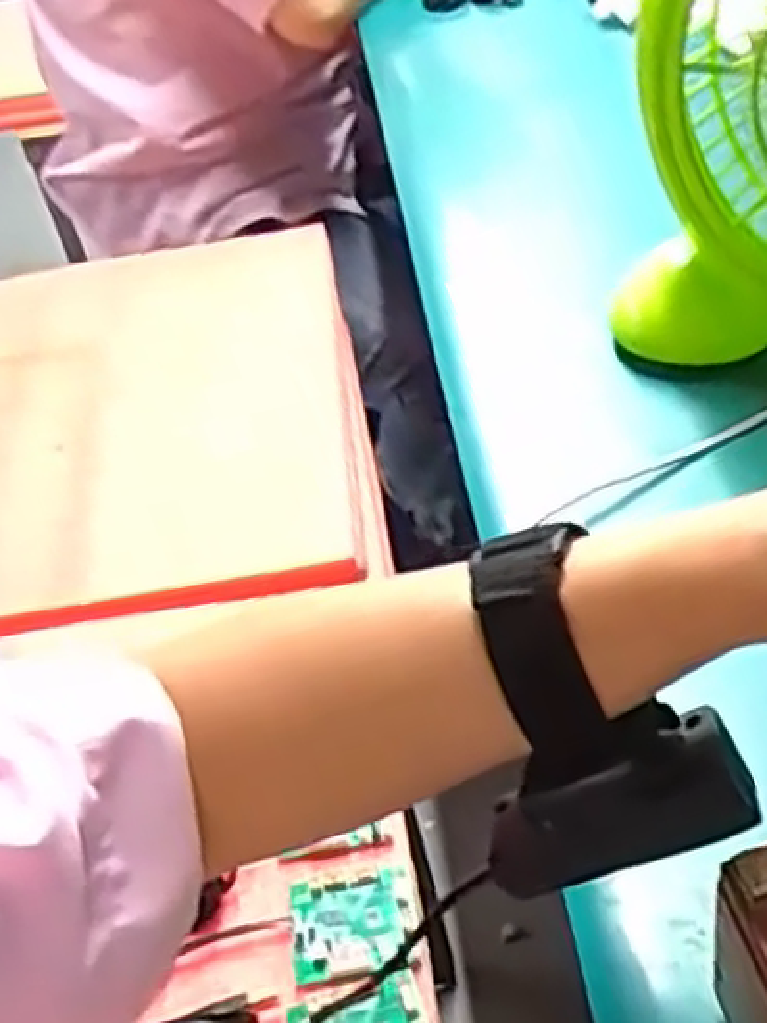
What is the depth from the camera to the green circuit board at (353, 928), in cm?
59.5
